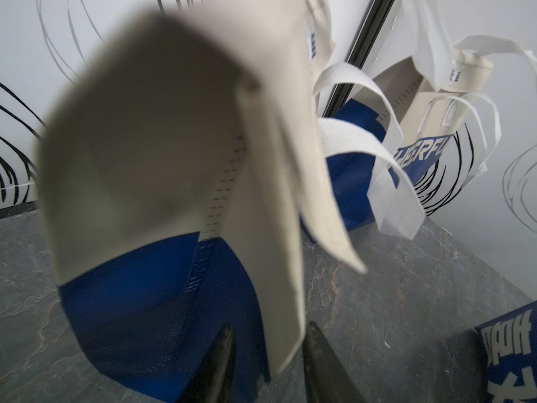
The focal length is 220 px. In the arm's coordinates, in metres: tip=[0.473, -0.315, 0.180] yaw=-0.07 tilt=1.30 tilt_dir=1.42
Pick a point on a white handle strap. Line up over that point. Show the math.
White handle strap: pixel (486, 44)
Going straight down, the gripper lands at: (214, 400)
Error right in the image ≈ 0.197 m
Error up in the image ≈ 0.236 m
Image right, in the arm's axes = (cos(yaw), sin(yaw)) = (cos(-0.07), sin(-0.07)) = (0.998, -0.070)
Image up, in the arm's axes = (-sin(yaw), cos(yaw)) = (0.070, 0.998)
Move = error right · image right + error up · image up = 0.197 · (0.998, -0.070) + 0.236 · (0.070, 0.998) = (0.213, 0.222) m
Target = tip + move = (0.473, -0.315) + (0.213, 0.222) = (0.686, -0.093) m
Distance to move = √(0.213² + 0.222²) = 0.308 m
Already lined up (within 0.02 m)? 0.308 ≥ 0.02, so no
